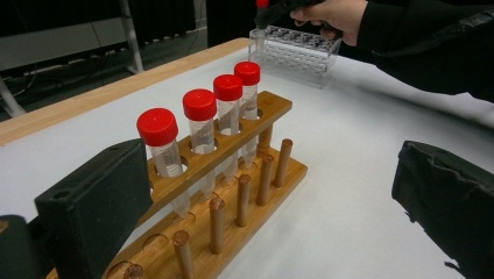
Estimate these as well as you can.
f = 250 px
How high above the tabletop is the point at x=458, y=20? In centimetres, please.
14.4 cm.

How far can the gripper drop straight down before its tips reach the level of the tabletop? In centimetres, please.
13.5 cm.

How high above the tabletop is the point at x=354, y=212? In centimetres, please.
0.0 cm.

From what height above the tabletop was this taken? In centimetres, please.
21.2 cm.

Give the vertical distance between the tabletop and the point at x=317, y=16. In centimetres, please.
11.8 cm.

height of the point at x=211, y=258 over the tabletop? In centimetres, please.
1.5 cm.

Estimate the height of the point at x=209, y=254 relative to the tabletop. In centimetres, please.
1.5 cm.

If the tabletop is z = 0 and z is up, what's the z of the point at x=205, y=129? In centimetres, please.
11.0 cm.

